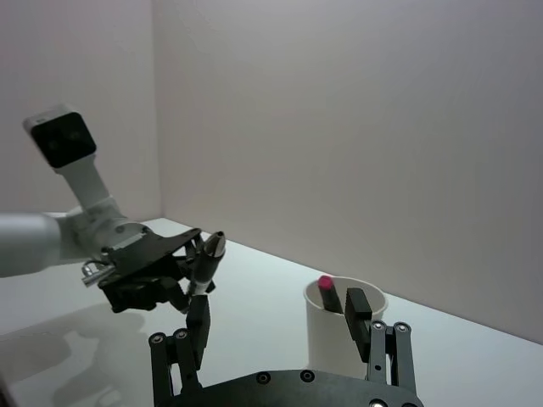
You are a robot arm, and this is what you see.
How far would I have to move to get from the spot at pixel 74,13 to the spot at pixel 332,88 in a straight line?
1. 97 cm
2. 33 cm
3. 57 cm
3.
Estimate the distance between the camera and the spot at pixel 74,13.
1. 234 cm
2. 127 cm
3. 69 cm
3.
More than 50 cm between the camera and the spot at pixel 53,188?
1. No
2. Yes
2.
